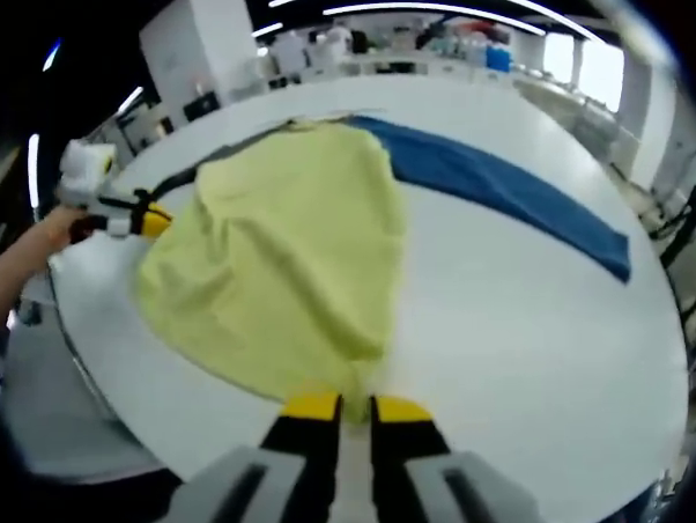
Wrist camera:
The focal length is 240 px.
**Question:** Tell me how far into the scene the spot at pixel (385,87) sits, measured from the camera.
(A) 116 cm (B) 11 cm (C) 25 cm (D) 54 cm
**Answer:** D

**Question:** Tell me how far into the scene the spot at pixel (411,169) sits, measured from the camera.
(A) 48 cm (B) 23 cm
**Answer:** B

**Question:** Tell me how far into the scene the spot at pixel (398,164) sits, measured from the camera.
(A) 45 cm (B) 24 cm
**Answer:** B

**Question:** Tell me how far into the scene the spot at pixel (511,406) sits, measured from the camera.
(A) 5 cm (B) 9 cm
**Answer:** B

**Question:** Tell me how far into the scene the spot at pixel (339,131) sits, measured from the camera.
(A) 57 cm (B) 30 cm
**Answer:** B

